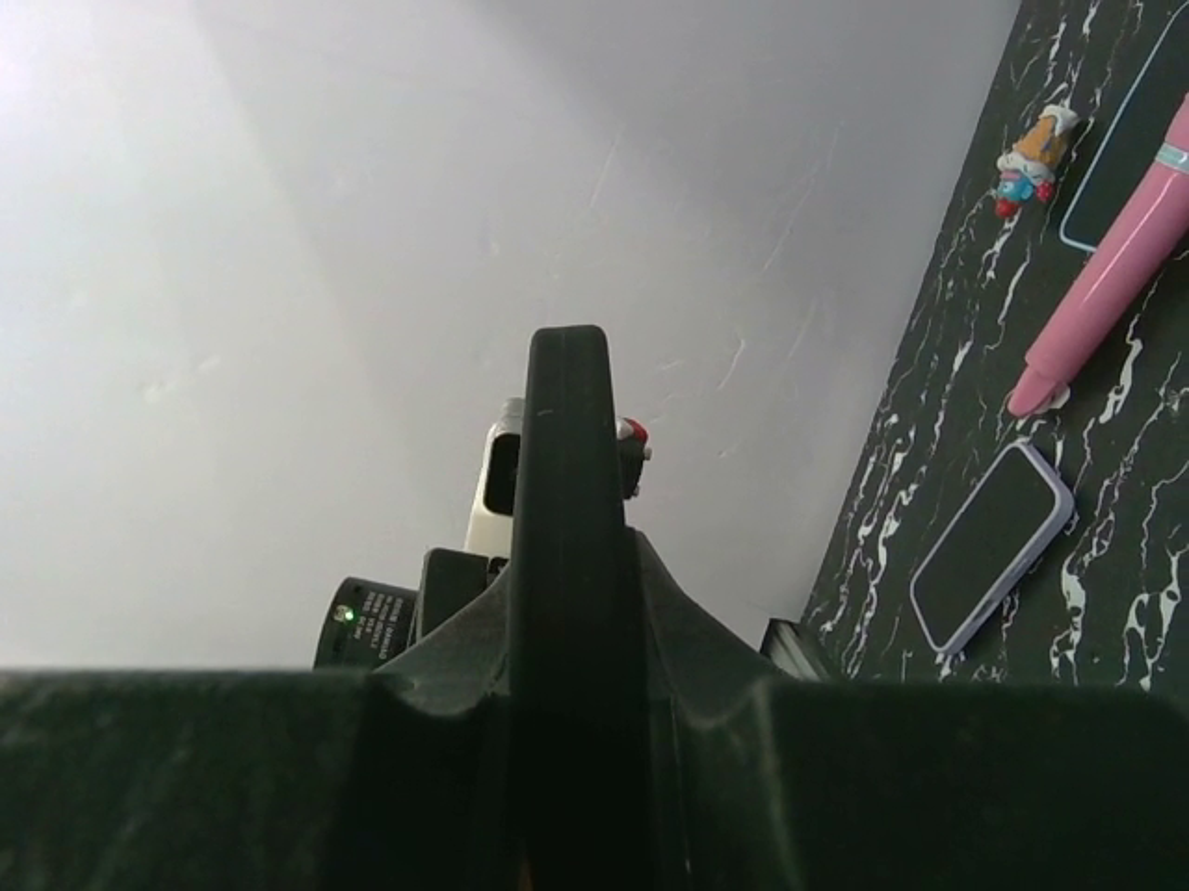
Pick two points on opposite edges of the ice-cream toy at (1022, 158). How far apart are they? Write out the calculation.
True size ≈ 3.5 cm
Opposite edges: (1006, 153), (1053, 169)
Apparent size = √((1053 − 1006)² + (169 − 153)²) = 50 px
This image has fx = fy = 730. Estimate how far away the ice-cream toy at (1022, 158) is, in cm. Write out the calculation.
Distance from the camera = focal length × true size ÷ apparent size = 730 × 3.5 ÷ 50 = 51.1 cm
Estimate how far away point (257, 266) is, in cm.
72.1
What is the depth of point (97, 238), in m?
0.707
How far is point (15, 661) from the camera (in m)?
0.800
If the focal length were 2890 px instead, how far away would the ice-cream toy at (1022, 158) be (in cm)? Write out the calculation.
Distance from the camera = focal length × true size ÷ apparent size = 2890 × 3.5 ÷ 50 = 202.3 cm
